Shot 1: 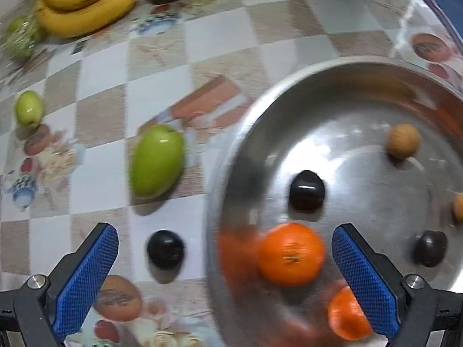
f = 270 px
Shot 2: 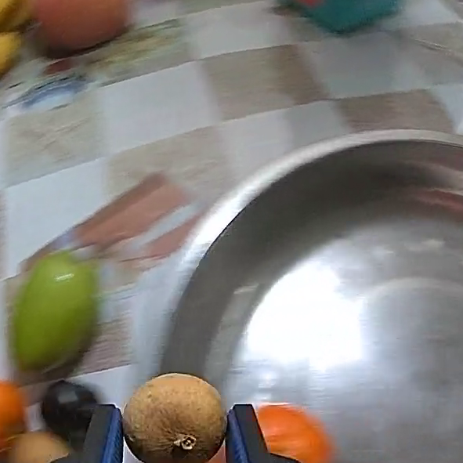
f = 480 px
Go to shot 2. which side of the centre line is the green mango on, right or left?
left
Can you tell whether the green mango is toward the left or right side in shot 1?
left
